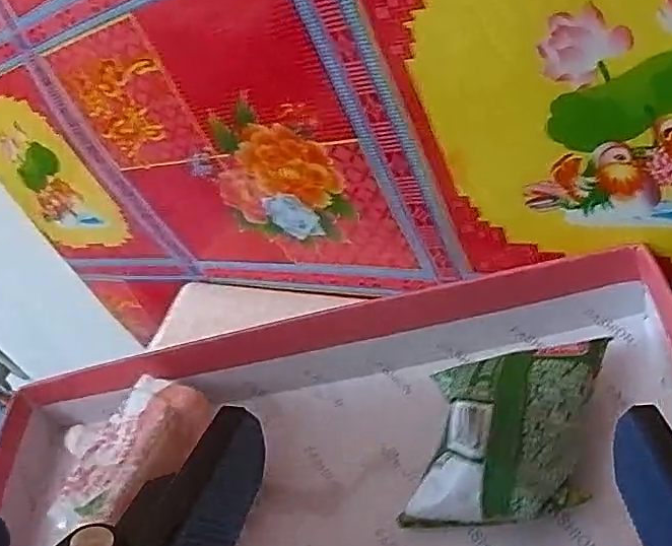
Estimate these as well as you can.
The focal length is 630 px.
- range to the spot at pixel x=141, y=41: 20.0 cm
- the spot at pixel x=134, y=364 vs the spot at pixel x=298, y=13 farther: the spot at pixel x=134, y=364
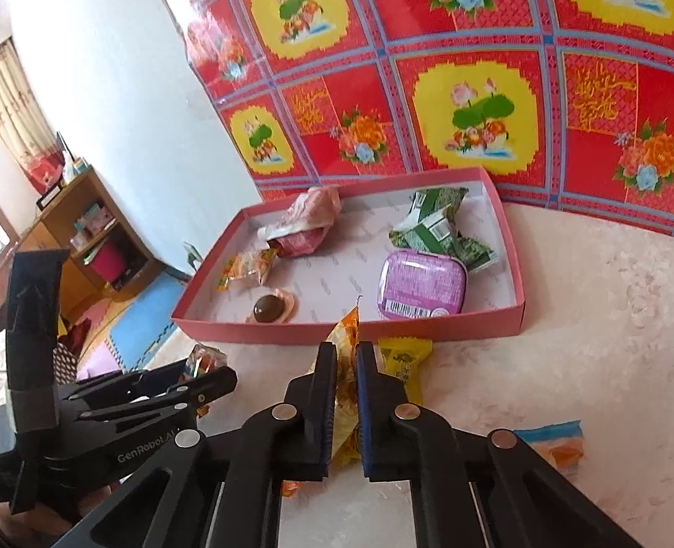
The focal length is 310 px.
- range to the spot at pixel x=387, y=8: 19.0 cm
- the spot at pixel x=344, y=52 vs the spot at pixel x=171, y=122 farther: the spot at pixel x=171, y=122
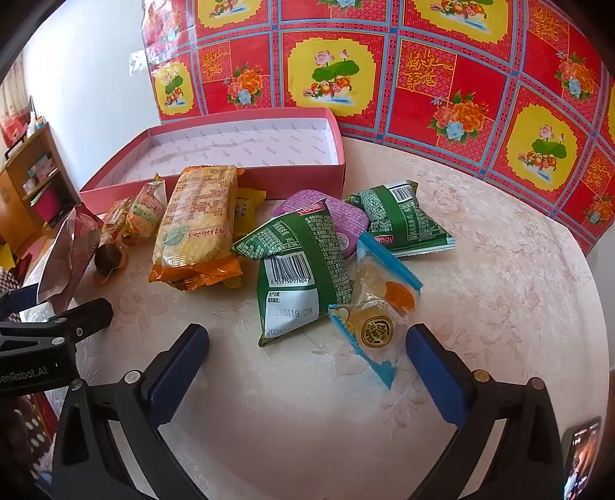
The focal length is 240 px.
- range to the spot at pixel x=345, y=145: 26.1 cm
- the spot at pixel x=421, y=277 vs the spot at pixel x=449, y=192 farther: the spot at pixel x=449, y=192
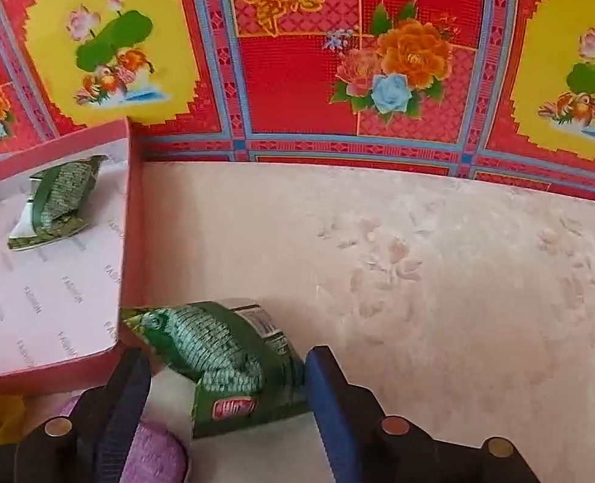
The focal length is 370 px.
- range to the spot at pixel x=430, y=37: 16.4 cm
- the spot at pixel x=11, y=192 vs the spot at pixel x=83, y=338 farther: the spot at pixel x=11, y=192
